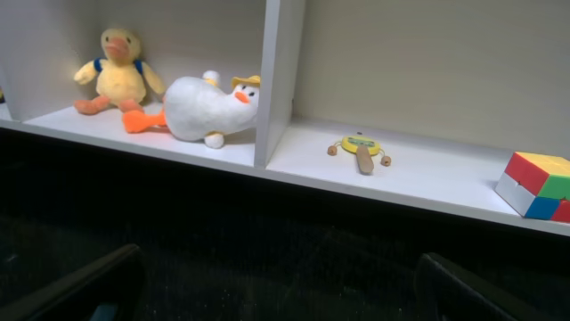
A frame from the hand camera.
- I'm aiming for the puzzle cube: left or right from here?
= right
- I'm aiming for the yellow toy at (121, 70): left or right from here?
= left
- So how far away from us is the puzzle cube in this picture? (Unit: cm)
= 28.2
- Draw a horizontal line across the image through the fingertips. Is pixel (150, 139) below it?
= no
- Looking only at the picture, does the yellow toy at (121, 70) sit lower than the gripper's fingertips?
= no
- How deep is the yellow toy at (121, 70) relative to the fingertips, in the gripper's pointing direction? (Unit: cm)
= 34.7
